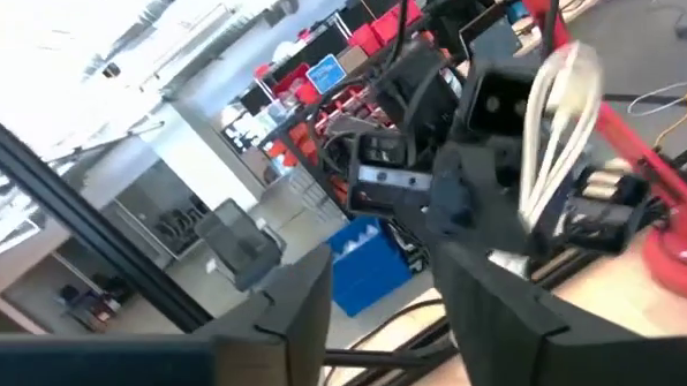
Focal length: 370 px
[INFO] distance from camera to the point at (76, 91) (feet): 12.8
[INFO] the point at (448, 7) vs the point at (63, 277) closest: point at (448, 7)
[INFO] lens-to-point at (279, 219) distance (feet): 15.1
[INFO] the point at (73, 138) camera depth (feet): 13.9
